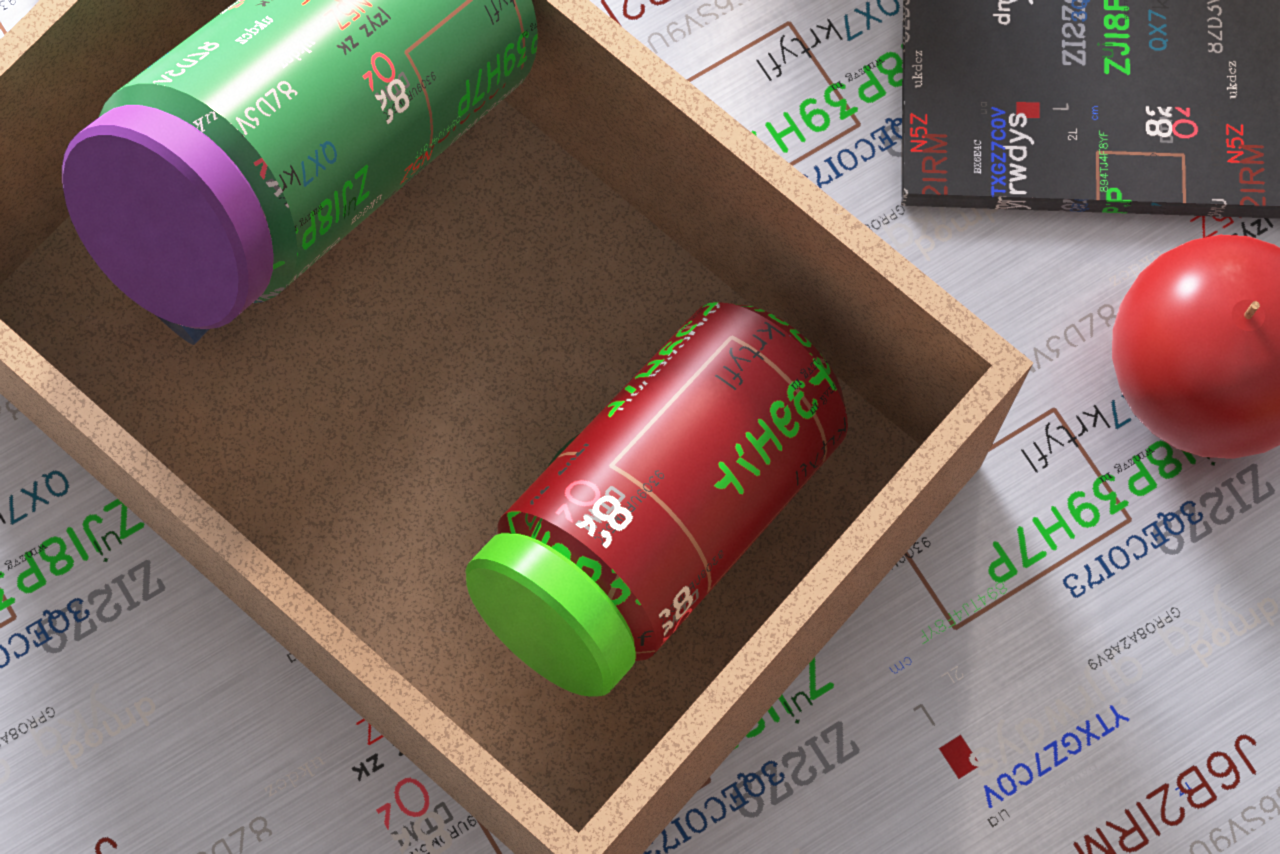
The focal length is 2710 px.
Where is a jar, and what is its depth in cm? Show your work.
Pixel: (279, 140)
Edges: (215, 18), (378, 207)
Size in the image = √((378 - 215)² + (207 - 18)²) = 250 px
Actual size ≈ 7.1 cm
Depth = focal length · actual size / size in the image = 2710 · 7.1 / 250 = 77.0 cm
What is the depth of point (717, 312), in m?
0.846
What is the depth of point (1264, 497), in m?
0.910
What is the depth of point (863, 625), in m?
0.897
